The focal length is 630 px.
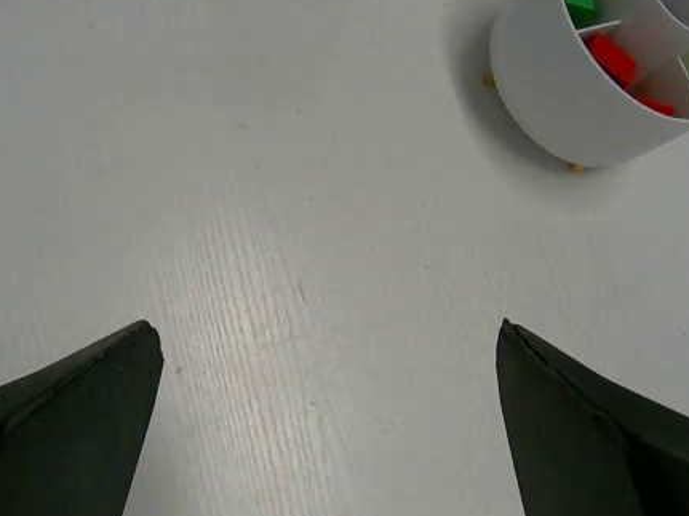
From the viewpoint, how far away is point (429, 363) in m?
0.368

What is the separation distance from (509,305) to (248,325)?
169mm

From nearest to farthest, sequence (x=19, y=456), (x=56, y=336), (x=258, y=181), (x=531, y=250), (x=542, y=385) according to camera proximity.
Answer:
(x=19, y=456), (x=542, y=385), (x=56, y=336), (x=258, y=181), (x=531, y=250)

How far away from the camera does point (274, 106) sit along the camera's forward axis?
378 millimetres

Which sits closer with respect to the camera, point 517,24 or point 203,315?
point 203,315

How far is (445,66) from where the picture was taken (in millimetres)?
435

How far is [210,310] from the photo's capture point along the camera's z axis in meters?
0.331

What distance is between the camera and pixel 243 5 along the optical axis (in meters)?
0.390

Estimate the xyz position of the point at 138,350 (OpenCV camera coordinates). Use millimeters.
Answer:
(-45, 20, 137)

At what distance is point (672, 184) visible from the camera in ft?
1.598

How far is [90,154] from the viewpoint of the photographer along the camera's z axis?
0.331 m

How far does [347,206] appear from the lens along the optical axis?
37.7 cm

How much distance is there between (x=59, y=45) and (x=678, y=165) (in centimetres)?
45.1

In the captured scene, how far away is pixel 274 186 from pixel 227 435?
0.462 feet

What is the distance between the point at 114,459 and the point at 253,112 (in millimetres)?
279

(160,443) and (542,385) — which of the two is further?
(160,443)

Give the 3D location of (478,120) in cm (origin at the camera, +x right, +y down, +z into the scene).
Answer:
(9.3, -9.5, 43.3)
